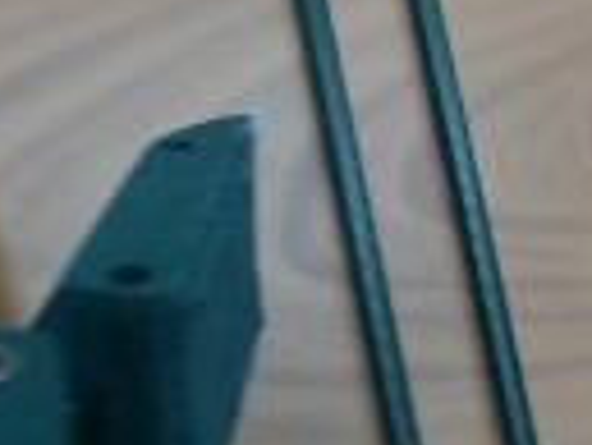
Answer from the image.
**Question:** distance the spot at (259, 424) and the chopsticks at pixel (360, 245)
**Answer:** Roughly 37mm.

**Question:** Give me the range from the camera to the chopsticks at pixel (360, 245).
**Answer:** Roughly 179mm.

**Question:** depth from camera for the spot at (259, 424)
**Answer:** Roughly 161mm.

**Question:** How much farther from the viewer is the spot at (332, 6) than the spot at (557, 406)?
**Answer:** Roughly 28mm.

